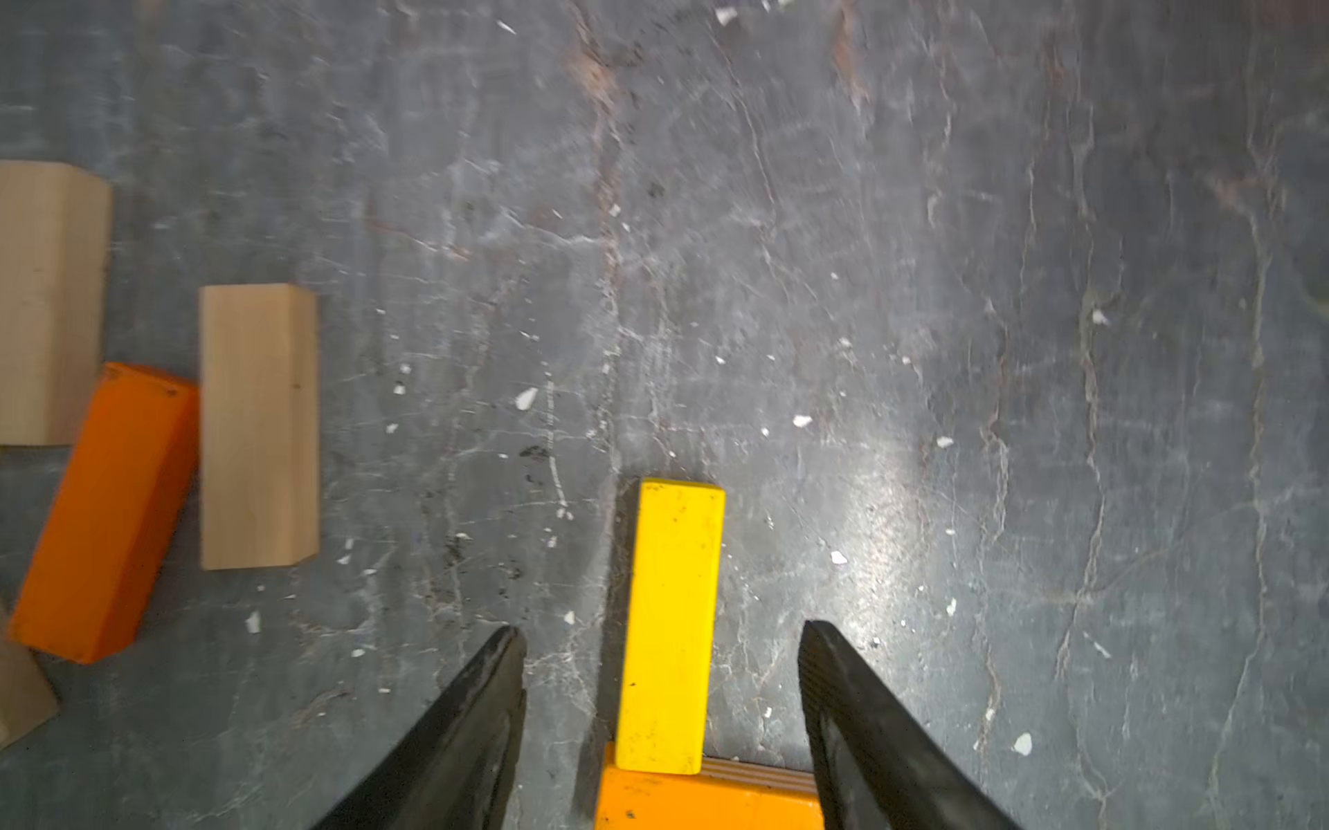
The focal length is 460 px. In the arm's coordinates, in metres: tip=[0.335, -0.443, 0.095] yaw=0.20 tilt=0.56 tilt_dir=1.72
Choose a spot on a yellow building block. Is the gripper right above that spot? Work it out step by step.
Yellow building block: pixel (680, 514)
Where the gripper would land: (657, 573)
Error right in the picture ~ 0.008 m
Error up in the picture ~ 0.018 m
Picture right, in the arm's axes = (cos(yaw), sin(yaw)) = (cos(0.20), sin(0.20)) = (0.980, 0.199)
Picture up, in the arm's axes = (-sin(yaw), cos(yaw)) = (-0.199, 0.980)
Move = error right * picture right + error up * picture up = 0.008 * (0.980, 0.199) + 0.018 * (-0.199, 0.980) = (0.004, 0.019) m
Target = tip + move = (0.335, -0.443) + (0.004, 0.019) = (0.339, -0.424) m
Distance to move = sqrt(0.004**2 + 0.019**2) = 0.019 m
Lined up (within 0.02 m)? 0.019 < 0.02, so yes
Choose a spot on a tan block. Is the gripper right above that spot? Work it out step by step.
Tan block: pixel (260, 321)
Where the gripper would land: (657, 573)
Error right in the picture ~ -0.134 m
Error up in the picture ~ 0.080 m
Picture right, in the arm's axes = (cos(yaw), sin(yaw)) = (cos(0.20), sin(0.20)) = (0.980, 0.199)
Picture up, in the arm's axes = (-sin(yaw), cos(yaw)) = (-0.199, 0.980)
Move = error right * picture right + error up * picture up = -0.134 * (0.980, 0.199) + 0.080 * (-0.199, 0.980) = (-0.147, 0.052) m
Target = tip + move = (0.335, -0.443) + (-0.147, 0.052) = (0.188, -0.391) m
Distance to move = sqrt((-0.147)**2 + 0.052**2) = 0.156 m
Lined up (within 0.02 m)? 0.156 >= 0.02, so no
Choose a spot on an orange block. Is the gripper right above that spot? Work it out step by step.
Orange block: pixel (122, 494)
Where the gripper would land: (657, 573)
Error right in the picture ~ -0.177 m
Error up in the picture ~ 0.026 m
Picture right, in the arm's axes = (cos(yaw), sin(yaw)) = (cos(0.20), sin(0.20)) = (0.980, 0.199)
Picture up, in the arm's axes = (-sin(yaw), cos(yaw)) = (-0.199, 0.980)
Move = error right * picture right + error up * picture up = -0.177 * (0.980, 0.199) + 0.026 * (-0.199, 0.980) = (-0.179, -0.010) m
Target = tip + move = (0.335, -0.443) + (-0.179, -0.010) = (0.156, -0.453) m
Distance to move = sqrt((-0.179)**2 + (-0.010)**2) = 0.179 m
Lined up (within 0.02 m)? 0.179 >= 0.02, so no
